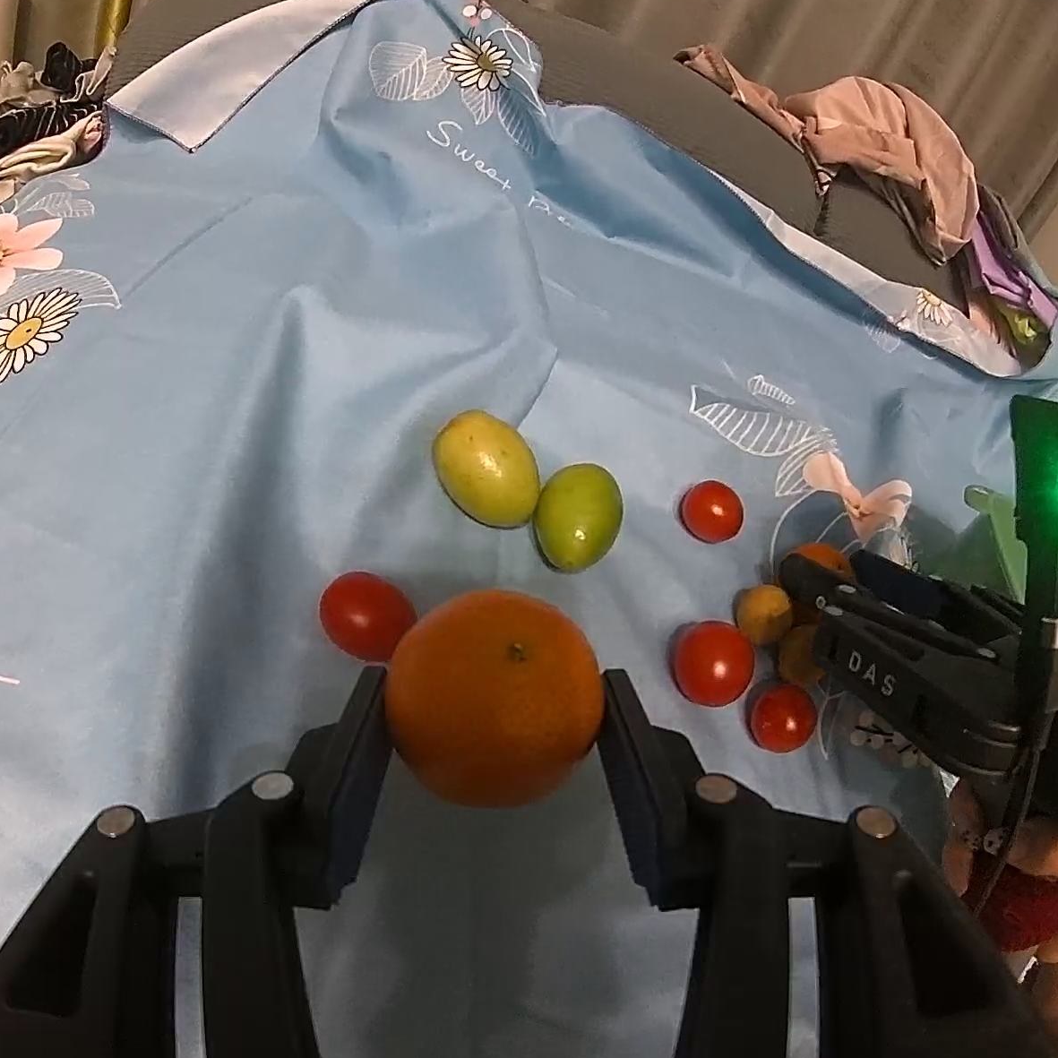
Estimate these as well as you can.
Question: What's smaller in real life, the darker tomato seen at (780, 717) or the brownish round fruit seen at (492, 684)?
Answer: the darker tomato

Question: For the red tomato seen at (367, 615) to end up horizontally centred in the image, which way sideways does it need to move?
Answer: right

Question: In the picture, would the blue cloth seen at (84, 486) be moved right or left to get to the brownish round fruit seen at (492, 684)?
Answer: right

